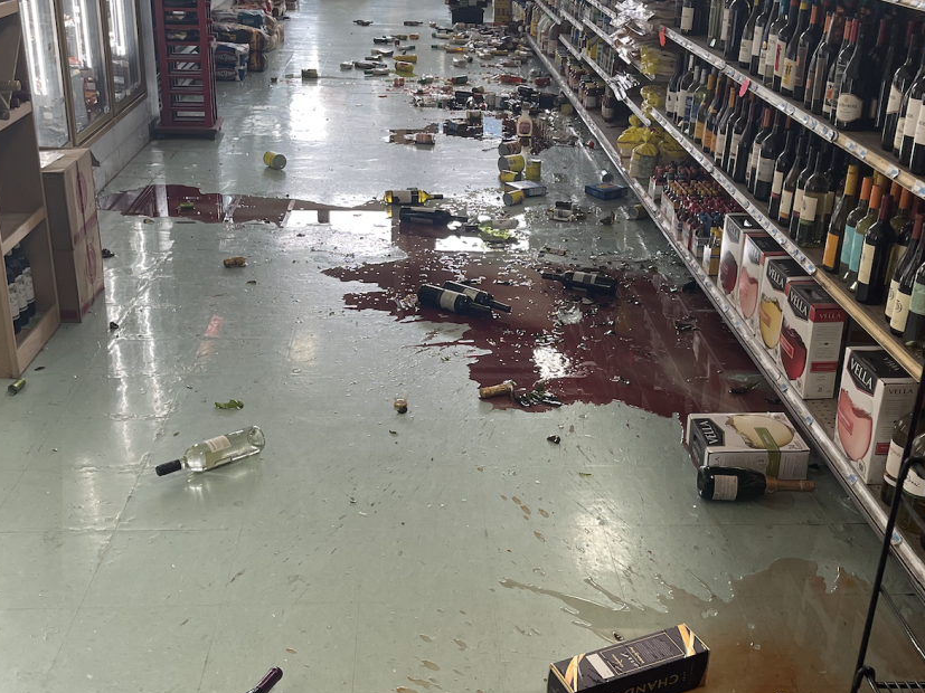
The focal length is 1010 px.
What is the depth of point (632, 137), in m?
7.160
